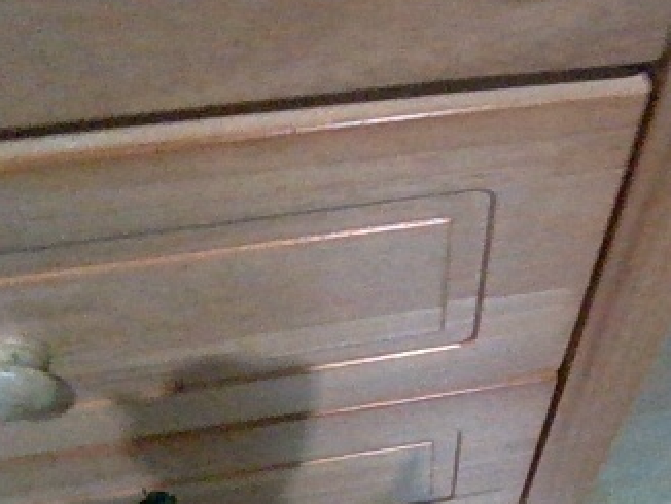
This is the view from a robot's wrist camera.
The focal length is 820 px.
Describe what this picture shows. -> A tilted, grainy close-up shows the wooden drawer fronts of a piece of furniture, with grooved rectangular panels, a rounded knob at the left and a shadow near the bottom.
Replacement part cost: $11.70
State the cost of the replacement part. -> The replacement part costs $11.70.
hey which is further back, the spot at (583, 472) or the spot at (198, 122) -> the spot at (583, 472)
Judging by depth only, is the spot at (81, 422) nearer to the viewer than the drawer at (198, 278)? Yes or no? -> no
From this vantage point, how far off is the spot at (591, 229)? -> ~257 millimeters
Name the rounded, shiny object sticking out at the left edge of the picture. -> A drawer knob
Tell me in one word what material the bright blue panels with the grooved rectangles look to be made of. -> Wood
